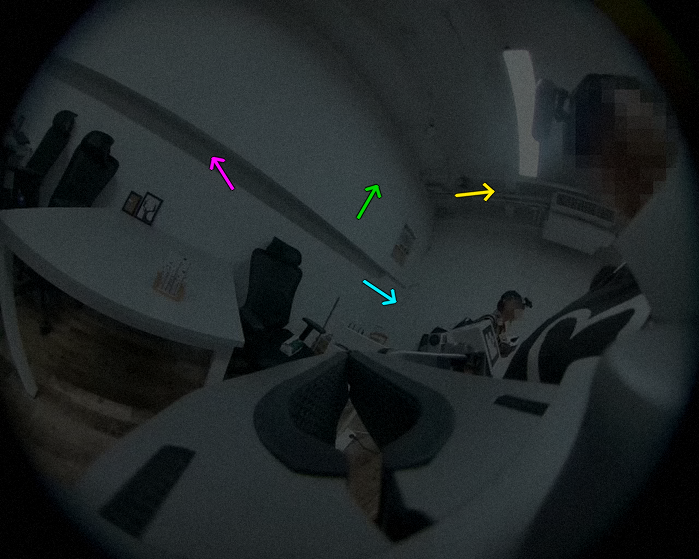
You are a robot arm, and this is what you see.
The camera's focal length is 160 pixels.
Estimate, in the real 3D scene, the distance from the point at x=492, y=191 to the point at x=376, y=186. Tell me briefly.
1.75 metres
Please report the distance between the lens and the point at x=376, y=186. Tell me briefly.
Depth: 1.65 metres.
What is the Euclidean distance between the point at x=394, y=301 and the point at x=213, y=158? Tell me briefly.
Roughly 2.71 metres.
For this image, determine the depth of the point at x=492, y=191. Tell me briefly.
I'd estimate 1.74 metres.
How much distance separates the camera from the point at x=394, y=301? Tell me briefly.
The depth is 2.55 metres.
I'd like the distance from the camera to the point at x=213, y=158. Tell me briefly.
Roughly 0.80 metres.
